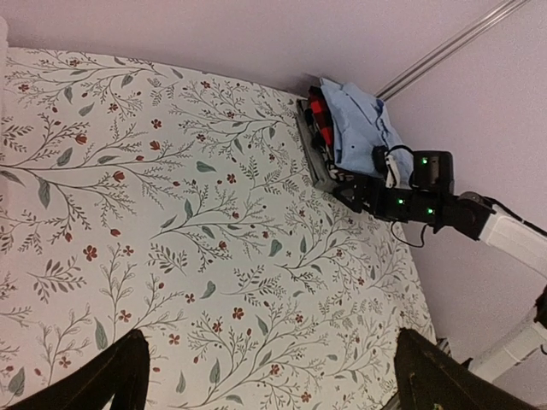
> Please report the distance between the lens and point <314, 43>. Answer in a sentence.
Point <314, 43> sits 21.5 in from the camera.
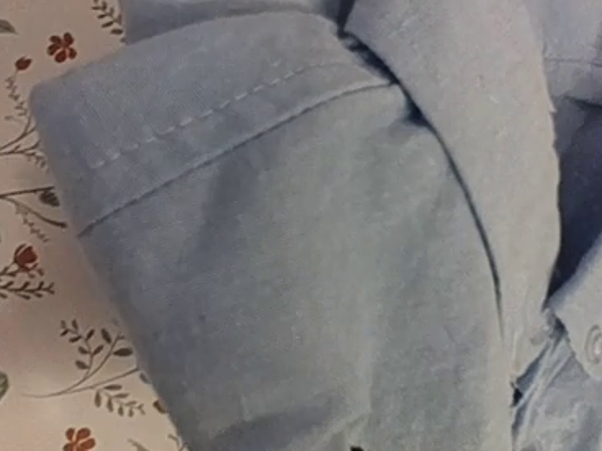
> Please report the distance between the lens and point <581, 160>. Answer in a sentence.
Point <581, 160> sits 7.0 in from the camera.
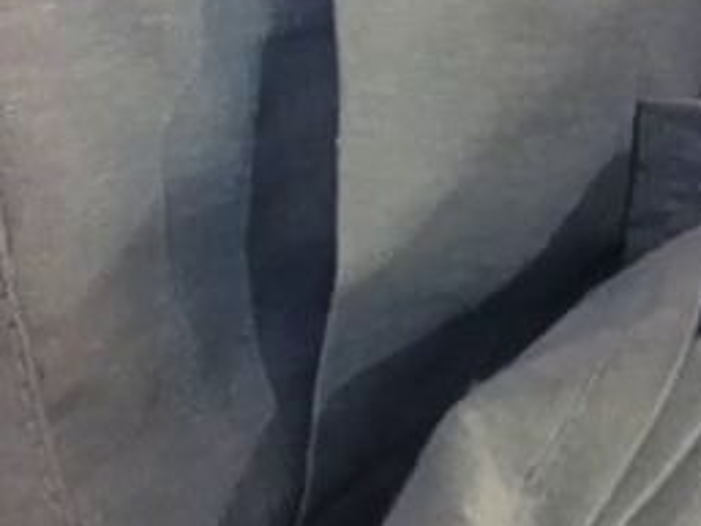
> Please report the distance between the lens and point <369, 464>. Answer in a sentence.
Point <369, 464> sits 4.9 in from the camera.
